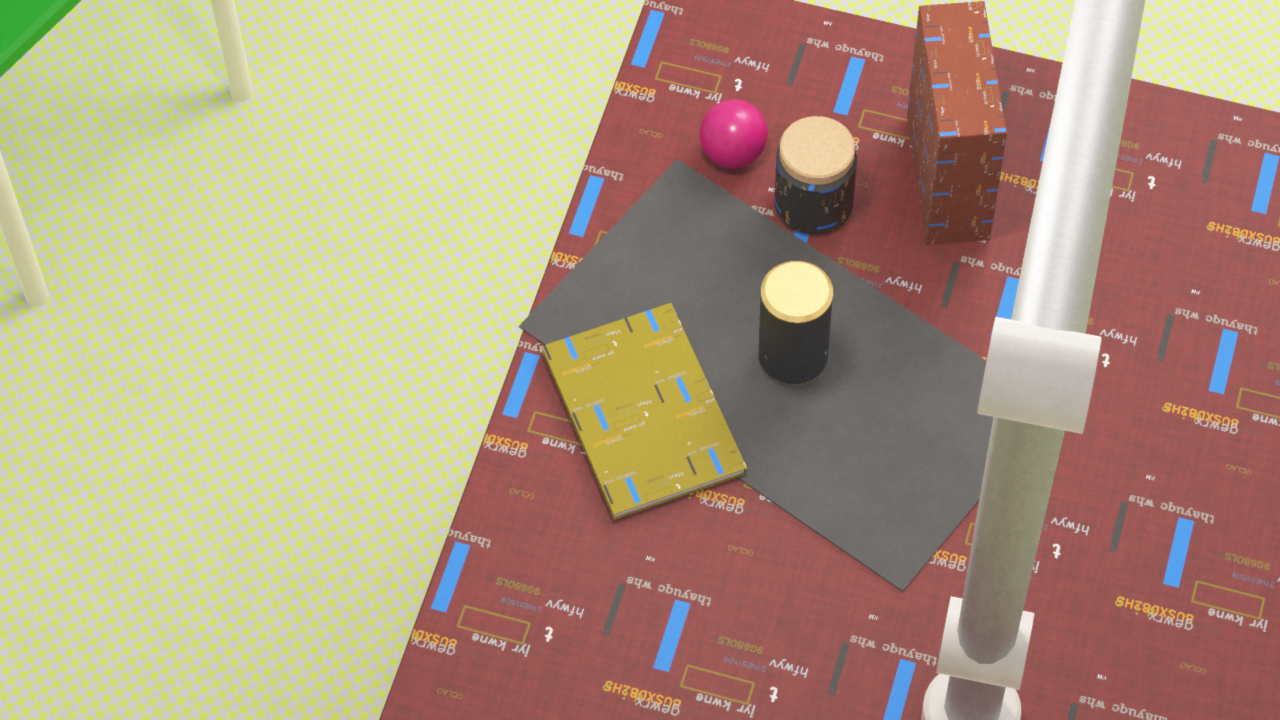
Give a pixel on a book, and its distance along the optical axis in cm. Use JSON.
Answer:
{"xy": [643, 411], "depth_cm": 286.4}

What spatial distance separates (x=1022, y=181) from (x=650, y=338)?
409mm

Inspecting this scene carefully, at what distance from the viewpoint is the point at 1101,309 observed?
2.930 meters

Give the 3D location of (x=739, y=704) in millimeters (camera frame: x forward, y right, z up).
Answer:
(2728, 88, -306)

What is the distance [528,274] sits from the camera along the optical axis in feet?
12.321

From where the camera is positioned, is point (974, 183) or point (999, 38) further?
point (999, 38)

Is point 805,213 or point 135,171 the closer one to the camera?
point 805,213

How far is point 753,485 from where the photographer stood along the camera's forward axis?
111.65 inches

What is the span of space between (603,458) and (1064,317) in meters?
0.871

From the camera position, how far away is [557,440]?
286.5 centimetres

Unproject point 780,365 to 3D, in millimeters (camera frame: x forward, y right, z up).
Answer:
(2859, 131, -5)

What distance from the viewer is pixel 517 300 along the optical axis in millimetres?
3737

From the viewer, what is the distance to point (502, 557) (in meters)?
2.805

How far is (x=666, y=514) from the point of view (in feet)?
9.267

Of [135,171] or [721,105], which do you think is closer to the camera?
[721,105]

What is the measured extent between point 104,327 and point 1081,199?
1.882m

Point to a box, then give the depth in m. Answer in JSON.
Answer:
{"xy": [955, 122], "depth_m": 2.819}

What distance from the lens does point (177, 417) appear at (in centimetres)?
366.0

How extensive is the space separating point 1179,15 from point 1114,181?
1001 millimetres
